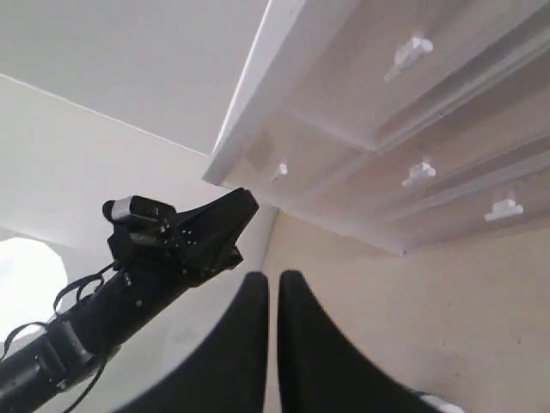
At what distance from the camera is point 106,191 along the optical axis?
96.0cm

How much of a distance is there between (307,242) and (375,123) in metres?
0.54

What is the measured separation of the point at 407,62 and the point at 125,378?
0.86m

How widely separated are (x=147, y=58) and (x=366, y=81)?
2.061 ft

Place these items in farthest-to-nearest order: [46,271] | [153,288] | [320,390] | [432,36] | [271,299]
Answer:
[46,271] > [153,288] > [432,36] > [271,299] > [320,390]

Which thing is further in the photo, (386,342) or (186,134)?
(186,134)

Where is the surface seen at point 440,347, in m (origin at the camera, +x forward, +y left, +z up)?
(0.368, -0.143, -0.137)

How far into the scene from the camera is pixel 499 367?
306 mm

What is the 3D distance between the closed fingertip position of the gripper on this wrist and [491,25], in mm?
157

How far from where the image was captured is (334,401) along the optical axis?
61mm

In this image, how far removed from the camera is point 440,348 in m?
0.37

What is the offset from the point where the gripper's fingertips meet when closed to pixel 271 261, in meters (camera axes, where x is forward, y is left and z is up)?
(0.858, 0.006, -0.136)

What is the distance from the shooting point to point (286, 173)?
1.215 ft

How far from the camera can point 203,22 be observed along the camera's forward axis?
660 mm

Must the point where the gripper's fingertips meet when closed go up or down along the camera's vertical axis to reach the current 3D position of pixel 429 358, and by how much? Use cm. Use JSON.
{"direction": "down", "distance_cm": 11.7}

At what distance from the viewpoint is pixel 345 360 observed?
7.5 centimetres

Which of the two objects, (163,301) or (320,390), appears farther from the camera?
(163,301)

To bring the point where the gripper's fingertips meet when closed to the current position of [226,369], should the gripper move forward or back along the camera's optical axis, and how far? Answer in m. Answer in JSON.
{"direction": "back", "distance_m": 0.049}

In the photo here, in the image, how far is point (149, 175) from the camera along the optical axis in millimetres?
1002

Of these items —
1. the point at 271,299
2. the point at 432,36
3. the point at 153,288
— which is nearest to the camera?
the point at 271,299

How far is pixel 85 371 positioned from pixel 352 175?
326mm

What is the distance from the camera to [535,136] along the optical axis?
0.24m

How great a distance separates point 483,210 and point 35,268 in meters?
0.86

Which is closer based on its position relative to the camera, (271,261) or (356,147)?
(356,147)

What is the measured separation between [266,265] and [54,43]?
0.63 metres

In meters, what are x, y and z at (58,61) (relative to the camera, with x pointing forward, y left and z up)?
(0.855, 0.432, 0.254)

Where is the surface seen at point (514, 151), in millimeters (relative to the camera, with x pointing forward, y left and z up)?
(259, -145, 23)
